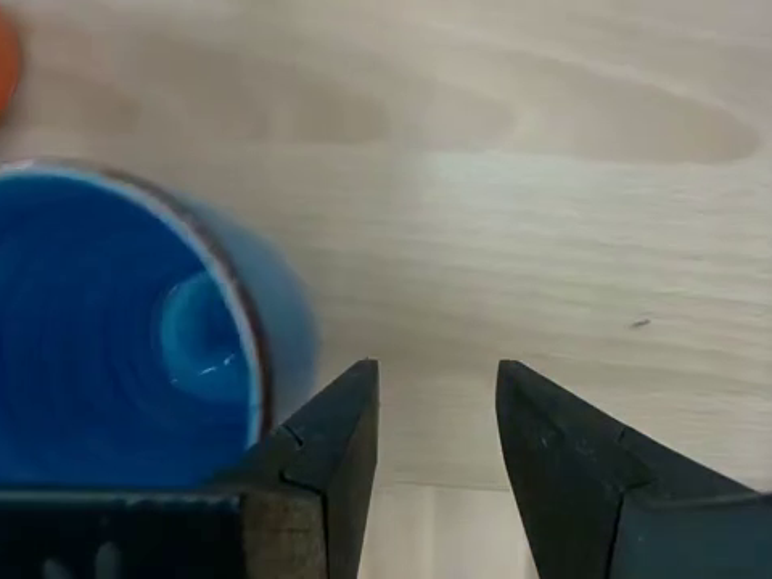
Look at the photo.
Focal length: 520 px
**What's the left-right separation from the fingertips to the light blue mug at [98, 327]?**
11.1 centimetres to the left

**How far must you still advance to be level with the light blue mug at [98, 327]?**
6.3 centimetres

